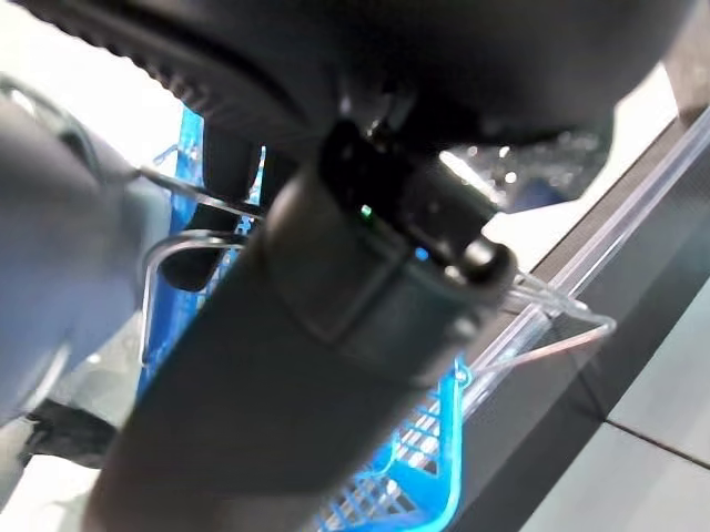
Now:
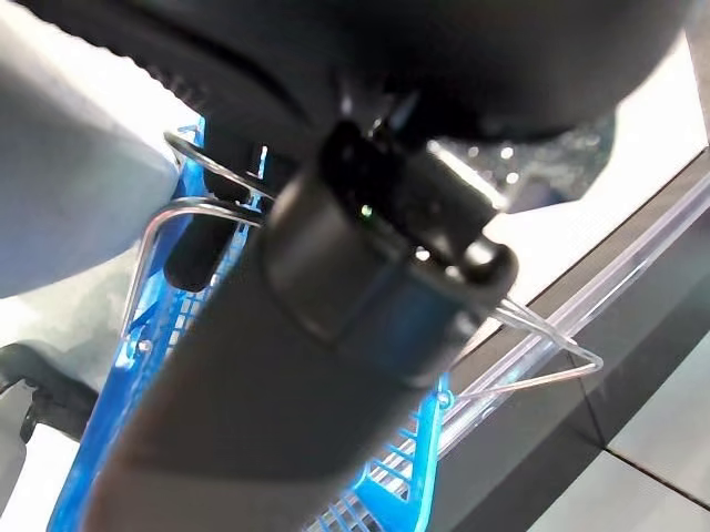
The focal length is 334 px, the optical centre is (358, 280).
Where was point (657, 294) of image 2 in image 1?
[639, 265]
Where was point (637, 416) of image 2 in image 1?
[634, 385]
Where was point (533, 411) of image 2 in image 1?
[529, 391]
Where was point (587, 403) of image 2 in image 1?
[581, 379]
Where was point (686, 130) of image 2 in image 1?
[654, 101]
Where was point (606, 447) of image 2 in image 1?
[606, 418]
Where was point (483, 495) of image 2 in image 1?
[489, 478]
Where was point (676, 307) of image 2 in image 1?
[660, 275]
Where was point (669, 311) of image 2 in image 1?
[654, 280]
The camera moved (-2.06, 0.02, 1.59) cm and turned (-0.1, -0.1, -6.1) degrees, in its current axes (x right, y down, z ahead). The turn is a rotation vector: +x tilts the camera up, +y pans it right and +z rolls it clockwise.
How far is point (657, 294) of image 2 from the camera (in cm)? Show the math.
Same point in image 1: (639, 265)
Lens distortion: small
With the camera's turn undone = (639, 265) rotated by (0.1, 0.1, 6.1) degrees = (640, 294)
Disparity in x = 640 - 657 = -17 px
Pixels from centre = 640 - 358 = 282 px
Depth = (focal length * move right - pixels from centre * move ahead) / disparity = (334 * (-2.06) - 282 * 1.59) / (-17) = (-688.04 - 448.38) / (-17) = -1136.42 / (-17) = 66.8 cm
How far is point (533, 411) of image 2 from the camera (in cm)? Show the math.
Same point in image 1: (529, 391)
Lens distortion: small
With the camera's turn undone = (529, 391) rotated by (0.1, 0.1, 6.1) degrees = (517, 408)
Disparity in x = 517 - 533 = -16 px
Pixels from centre = 517 - 358 = 159 px
Depth = (focal length * move right - pixels from centre * move ahead) / disparity = (334 * (-2.06) - 159 * 1.59) / (-16) = (-688.04 - 252.81) / (-16) = -940.85 / (-16) = 58.8 cm
